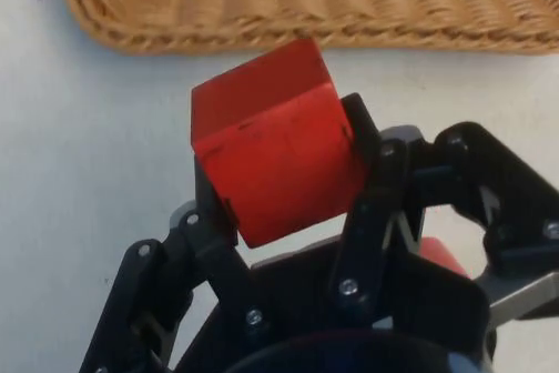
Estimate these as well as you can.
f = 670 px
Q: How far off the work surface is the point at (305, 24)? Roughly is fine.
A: ~2 inches
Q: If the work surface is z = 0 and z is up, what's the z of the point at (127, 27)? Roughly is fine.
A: ~2 inches
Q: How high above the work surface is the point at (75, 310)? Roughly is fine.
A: ~0 inches
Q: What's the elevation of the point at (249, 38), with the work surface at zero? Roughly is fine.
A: ~2 inches
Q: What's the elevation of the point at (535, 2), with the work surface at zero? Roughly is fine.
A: ~1 inch
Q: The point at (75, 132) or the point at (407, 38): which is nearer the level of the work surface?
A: the point at (75, 132)
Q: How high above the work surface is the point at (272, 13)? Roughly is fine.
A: ~2 inches
